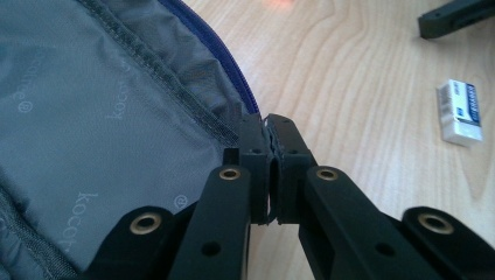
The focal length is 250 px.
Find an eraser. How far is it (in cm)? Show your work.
Pixel: (458, 100)
Opposite edges: (454, 81), (463, 145)
Apparent size = √((463 − 454)² + (145 − 81)²) = 65 px
Real size ≈ 4.4 cm
Depth = focal length × real size / apparent size = 250 × 4.4 / 65 = 16.9 cm
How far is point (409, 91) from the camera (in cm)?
17.8
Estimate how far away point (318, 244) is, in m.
0.07
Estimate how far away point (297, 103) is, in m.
0.16
